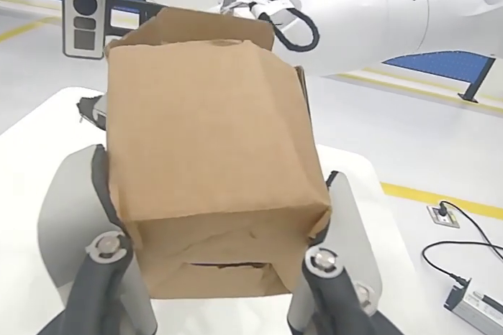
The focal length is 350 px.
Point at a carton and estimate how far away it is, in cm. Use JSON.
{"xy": [209, 137], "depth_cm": 11.2}
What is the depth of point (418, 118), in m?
2.36
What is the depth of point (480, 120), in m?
2.50
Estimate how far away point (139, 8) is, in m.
0.30
